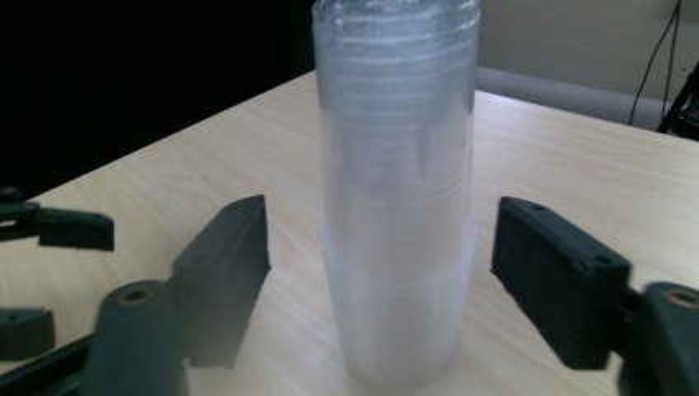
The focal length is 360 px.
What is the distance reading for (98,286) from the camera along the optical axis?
0.277 metres

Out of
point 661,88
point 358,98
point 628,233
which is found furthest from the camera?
point 661,88

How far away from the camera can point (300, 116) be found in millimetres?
468

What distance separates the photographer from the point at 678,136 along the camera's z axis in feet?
2.745

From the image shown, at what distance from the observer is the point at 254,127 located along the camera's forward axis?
456mm

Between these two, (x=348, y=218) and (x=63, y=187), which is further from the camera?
(x=63, y=187)

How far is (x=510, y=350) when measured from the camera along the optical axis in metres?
0.209

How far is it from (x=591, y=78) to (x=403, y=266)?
1556mm

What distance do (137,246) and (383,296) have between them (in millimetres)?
257

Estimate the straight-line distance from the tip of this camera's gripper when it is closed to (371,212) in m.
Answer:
0.012

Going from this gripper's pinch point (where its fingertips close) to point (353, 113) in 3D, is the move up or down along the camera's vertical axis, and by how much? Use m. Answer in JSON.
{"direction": "up", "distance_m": 0.032}

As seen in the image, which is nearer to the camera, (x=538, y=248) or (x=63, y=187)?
(x=538, y=248)

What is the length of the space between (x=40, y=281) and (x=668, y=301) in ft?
1.254

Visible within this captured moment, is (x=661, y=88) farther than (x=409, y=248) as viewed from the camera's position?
Yes

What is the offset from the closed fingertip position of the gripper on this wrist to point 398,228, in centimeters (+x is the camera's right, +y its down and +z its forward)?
(0.8, 0.4, 1.4)

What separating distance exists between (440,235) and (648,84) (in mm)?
1481

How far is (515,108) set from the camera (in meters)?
0.432

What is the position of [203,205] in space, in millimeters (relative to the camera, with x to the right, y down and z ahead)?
(-139, 8, 343)

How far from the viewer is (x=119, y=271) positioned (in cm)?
28.7

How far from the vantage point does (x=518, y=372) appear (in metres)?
0.199

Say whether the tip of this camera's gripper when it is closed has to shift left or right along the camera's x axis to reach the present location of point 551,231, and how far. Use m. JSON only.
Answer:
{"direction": "right", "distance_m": 0.037}

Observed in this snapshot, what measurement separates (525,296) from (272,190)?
290mm

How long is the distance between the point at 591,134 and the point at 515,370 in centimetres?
28.8

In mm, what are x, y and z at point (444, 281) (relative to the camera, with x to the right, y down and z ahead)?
(40, 35, 149)

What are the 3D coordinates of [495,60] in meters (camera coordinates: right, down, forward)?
(0.643, -0.603, 1.566)

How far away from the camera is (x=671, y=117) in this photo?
0.885m

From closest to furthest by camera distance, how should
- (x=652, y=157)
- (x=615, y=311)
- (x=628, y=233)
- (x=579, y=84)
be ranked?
(x=615, y=311), (x=628, y=233), (x=652, y=157), (x=579, y=84)
